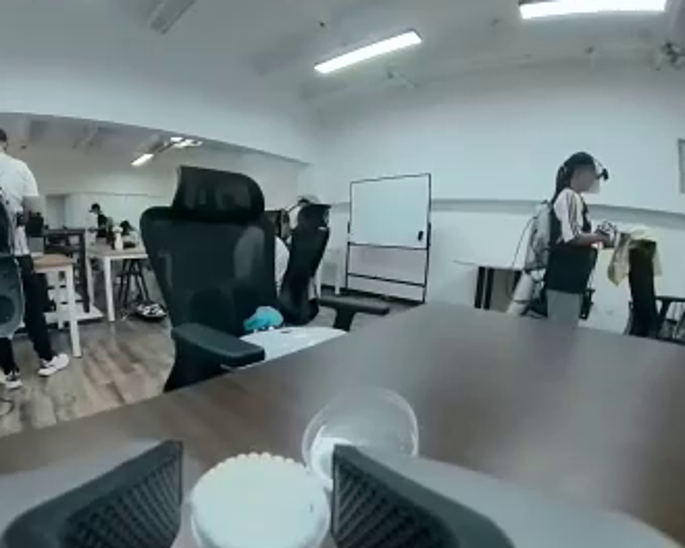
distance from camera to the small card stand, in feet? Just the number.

not in frame

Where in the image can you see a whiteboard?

388,215

